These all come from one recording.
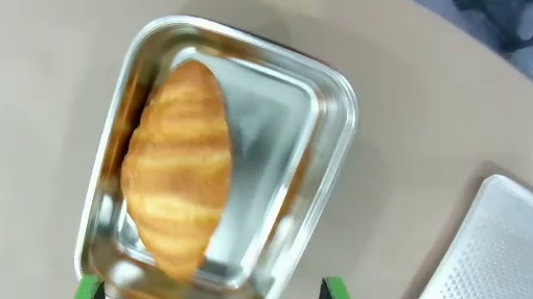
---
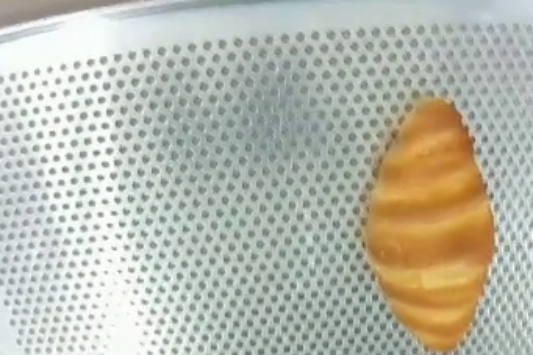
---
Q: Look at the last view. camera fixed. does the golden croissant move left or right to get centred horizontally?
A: left
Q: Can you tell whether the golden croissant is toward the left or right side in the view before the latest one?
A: left
